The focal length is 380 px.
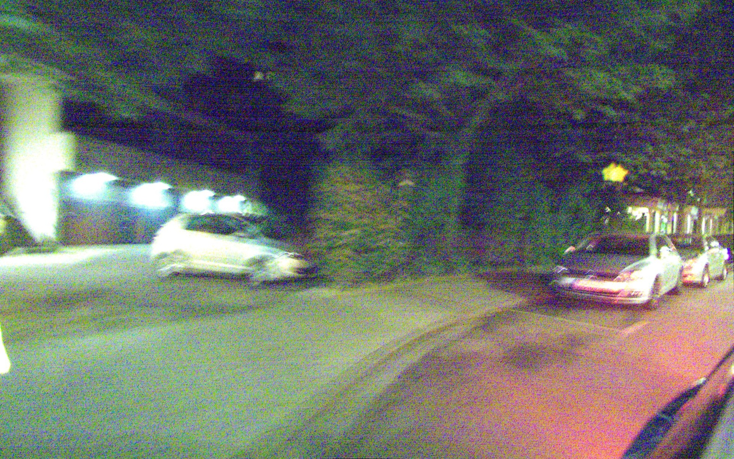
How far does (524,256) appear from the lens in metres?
12.1

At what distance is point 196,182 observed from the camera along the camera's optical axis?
17048mm

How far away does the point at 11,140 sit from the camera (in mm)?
13141

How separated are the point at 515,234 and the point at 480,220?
146 centimetres

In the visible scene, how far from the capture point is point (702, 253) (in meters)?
9.99

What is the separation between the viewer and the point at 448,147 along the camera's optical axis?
1038 centimetres

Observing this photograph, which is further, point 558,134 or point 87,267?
point 558,134

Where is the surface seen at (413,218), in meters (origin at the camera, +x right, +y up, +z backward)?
(1.12, 0.15, -8.31)

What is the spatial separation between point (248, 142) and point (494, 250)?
14.5 m

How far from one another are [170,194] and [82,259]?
20.6 feet

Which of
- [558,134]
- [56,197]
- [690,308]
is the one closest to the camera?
[690,308]

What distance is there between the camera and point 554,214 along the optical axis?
14069 millimetres

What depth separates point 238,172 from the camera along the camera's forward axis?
1967 cm

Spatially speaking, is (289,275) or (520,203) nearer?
(289,275)

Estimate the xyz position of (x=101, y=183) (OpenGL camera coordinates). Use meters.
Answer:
(-9.60, 1.50, -13.98)

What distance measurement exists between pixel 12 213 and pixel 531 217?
17378 mm

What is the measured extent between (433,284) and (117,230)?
1263cm

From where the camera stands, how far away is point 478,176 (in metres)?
11.0

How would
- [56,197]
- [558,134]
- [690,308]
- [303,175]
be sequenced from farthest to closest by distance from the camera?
[303,175], [558,134], [56,197], [690,308]

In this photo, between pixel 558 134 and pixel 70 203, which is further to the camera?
pixel 558 134

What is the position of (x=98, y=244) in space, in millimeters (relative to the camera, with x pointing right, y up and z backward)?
(-9692, -688, -13920)

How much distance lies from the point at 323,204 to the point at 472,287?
3657mm

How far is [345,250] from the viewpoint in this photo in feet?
24.0
